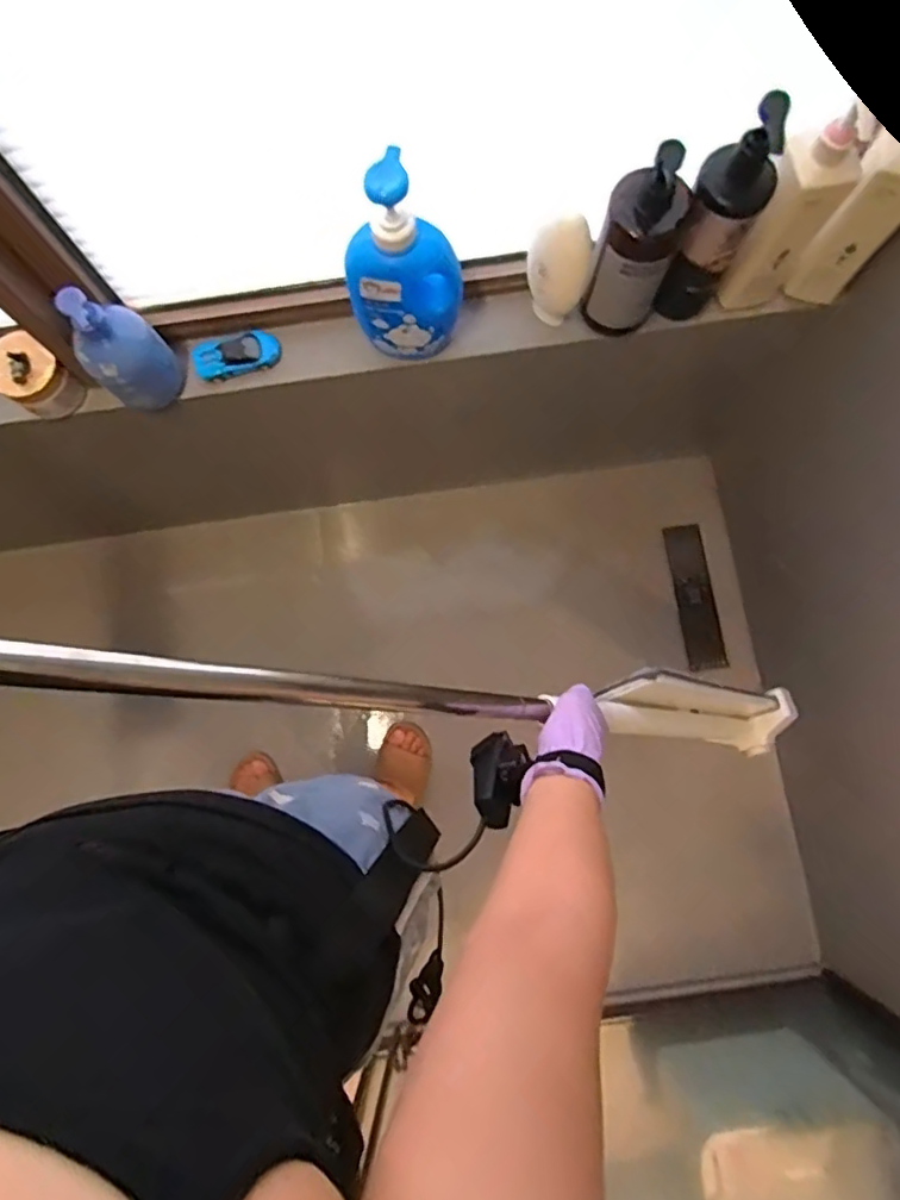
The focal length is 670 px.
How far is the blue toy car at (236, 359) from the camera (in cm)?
88.8
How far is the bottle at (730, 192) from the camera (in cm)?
74.2
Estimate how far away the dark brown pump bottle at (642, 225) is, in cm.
76.8
